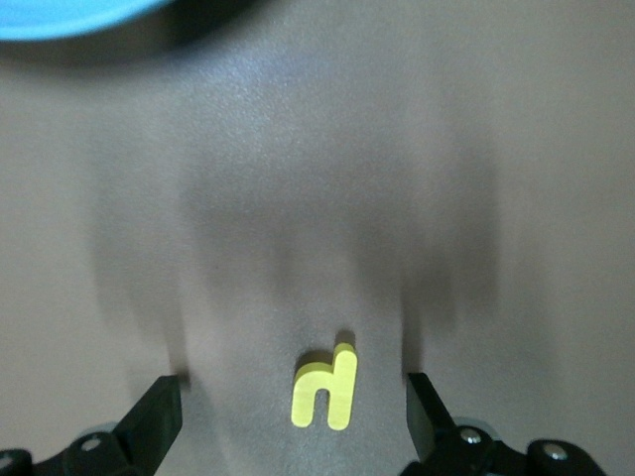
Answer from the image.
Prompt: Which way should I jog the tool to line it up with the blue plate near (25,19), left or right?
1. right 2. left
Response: 2. left

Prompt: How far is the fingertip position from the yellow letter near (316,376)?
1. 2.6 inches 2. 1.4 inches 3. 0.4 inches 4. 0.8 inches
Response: 4. 0.8 inches

